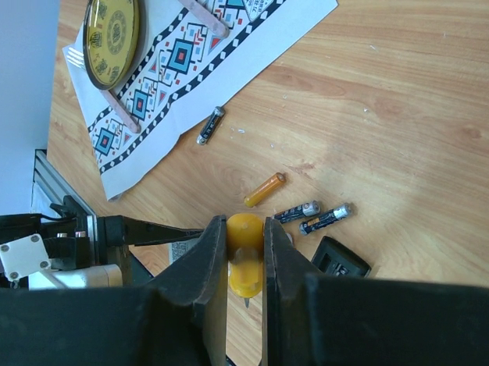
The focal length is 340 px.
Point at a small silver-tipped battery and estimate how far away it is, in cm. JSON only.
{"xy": [219, 112], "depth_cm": 30.9}
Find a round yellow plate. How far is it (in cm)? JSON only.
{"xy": [112, 15], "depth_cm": 44.3}
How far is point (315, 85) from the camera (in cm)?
24.7
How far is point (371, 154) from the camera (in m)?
0.221
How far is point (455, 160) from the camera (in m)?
0.188
